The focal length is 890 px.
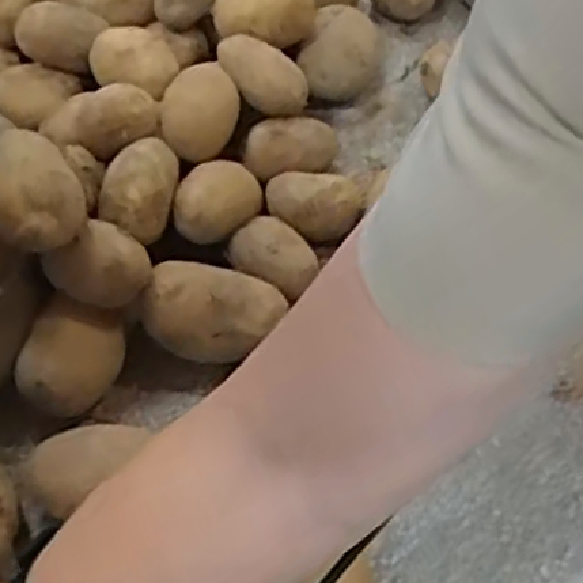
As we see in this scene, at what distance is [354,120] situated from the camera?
826 millimetres

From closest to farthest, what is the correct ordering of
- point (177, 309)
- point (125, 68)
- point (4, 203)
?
point (4, 203) < point (177, 309) < point (125, 68)

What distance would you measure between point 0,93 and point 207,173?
0.806 feet

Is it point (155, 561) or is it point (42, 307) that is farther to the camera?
point (42, 307)

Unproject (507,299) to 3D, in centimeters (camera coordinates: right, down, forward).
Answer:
(6.1, 0.2, 24.8)

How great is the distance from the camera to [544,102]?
0.217 metres

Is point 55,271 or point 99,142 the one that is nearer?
point 55,271

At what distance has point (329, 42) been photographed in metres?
0.788

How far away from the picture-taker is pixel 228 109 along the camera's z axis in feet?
2.548

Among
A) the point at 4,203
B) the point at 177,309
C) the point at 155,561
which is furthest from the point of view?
the point at 177,309

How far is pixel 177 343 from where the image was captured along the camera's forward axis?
2.159 ft

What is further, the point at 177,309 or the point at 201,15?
the point at 201,15

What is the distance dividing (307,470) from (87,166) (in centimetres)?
44.2

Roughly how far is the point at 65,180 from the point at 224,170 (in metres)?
0.148

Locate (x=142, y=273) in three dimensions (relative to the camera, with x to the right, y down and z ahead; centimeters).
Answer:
(-10.7, -1.3, 64.6)

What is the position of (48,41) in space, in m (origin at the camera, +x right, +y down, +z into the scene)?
(-0.221, -0.227, 0.804)

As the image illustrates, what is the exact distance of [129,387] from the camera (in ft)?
2.238

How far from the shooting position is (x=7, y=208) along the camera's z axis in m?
0.591

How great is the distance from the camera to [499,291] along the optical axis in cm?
24.6

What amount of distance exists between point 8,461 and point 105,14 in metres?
0.428

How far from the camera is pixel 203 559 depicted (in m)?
0.329

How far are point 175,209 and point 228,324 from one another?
10.0cm

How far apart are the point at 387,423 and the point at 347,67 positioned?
1.859 feet
